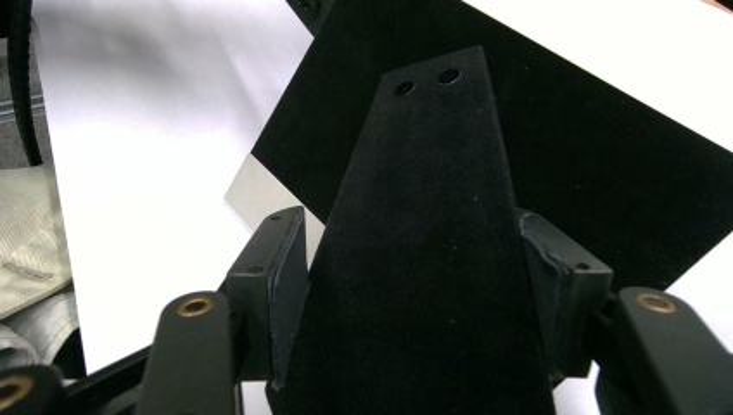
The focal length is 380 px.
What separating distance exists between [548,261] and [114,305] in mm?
170

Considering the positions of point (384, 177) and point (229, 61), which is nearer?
point (384, 177)

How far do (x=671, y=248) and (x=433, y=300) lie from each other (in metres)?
0.064

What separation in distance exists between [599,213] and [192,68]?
23.7 centimetres

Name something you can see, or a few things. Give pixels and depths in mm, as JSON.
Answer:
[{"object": "tapered black strip", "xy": [427, 260], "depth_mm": 82}, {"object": "panel", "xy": [597, 173], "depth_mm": 102}]

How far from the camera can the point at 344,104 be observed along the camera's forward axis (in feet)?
0.530

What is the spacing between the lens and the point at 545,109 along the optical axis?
0.115 meters

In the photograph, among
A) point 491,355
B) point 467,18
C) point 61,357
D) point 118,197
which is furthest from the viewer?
point 61,357

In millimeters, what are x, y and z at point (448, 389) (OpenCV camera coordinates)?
(14, 32, 65)

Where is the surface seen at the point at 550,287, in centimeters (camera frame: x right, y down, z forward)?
(3.6, 1.6, 7.3)

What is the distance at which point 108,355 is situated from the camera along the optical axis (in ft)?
0.491

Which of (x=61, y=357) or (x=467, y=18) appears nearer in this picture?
(x=467, y=18)

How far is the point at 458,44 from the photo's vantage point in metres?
0.138

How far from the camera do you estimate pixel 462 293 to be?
0.075m

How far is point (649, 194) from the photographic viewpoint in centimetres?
9.5

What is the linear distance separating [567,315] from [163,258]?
0.545ft

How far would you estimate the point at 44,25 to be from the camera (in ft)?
0.799

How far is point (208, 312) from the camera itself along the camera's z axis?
0.064 m
